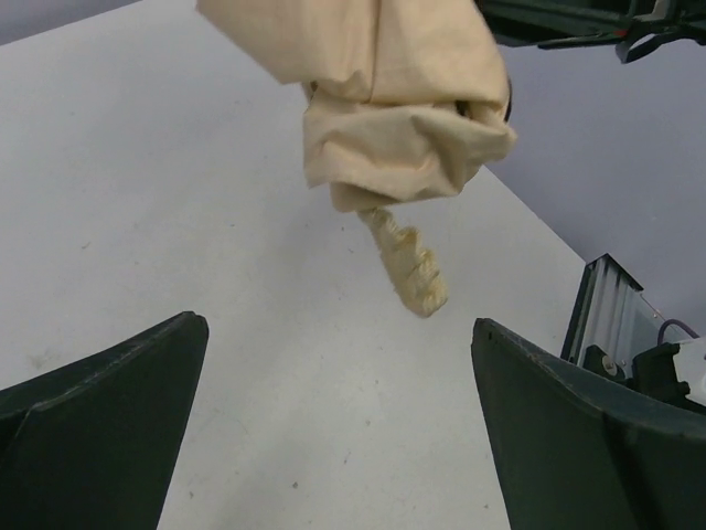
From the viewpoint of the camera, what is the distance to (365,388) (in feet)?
1.58

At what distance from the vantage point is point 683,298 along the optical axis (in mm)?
801

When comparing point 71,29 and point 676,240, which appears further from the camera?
point 676,240

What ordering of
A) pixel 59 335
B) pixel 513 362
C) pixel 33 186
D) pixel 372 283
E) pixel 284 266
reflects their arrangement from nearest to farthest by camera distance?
pixel 513 362 < pixel 59 335 < pixel 33 186 < pixel 284 266 < pixel 372 283

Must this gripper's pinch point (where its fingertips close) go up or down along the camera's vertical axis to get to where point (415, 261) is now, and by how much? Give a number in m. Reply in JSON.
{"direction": "up", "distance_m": 0.020}

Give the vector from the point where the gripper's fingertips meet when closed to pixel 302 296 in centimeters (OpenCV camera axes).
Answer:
(-4.7, 1.4, 34.6)

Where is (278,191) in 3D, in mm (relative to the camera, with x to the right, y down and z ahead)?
(-84, -83, 543)

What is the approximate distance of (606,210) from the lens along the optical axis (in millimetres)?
775

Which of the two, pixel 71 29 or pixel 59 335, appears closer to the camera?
pixel 59 335

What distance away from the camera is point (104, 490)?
0.298 feet

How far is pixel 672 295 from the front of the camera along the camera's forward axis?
0.81 meters

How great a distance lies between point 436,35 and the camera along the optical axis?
0.410ft

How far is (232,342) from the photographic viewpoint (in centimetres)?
43.6

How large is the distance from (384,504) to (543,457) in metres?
0.39

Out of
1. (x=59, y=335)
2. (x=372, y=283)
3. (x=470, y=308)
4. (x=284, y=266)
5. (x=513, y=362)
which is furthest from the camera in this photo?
(x=470, y=308)

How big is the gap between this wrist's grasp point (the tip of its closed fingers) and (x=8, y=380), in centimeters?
31.7

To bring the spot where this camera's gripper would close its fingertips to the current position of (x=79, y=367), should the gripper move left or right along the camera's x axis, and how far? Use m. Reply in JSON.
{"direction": "left", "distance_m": 0.051}

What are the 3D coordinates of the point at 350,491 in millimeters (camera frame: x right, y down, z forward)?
(-2, 204, 425)

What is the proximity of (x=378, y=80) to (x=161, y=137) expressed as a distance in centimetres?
43.6

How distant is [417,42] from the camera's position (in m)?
0.12

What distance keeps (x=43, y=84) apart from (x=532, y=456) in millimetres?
543

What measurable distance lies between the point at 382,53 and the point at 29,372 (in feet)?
1.18

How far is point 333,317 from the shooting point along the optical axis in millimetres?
501

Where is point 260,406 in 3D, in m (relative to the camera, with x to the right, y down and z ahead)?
(-0.082, 0.126, 0.422)

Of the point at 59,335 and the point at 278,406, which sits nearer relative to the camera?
the point at 59,335

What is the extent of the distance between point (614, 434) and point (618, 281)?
0.86 meters

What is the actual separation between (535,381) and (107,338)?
37.8cm
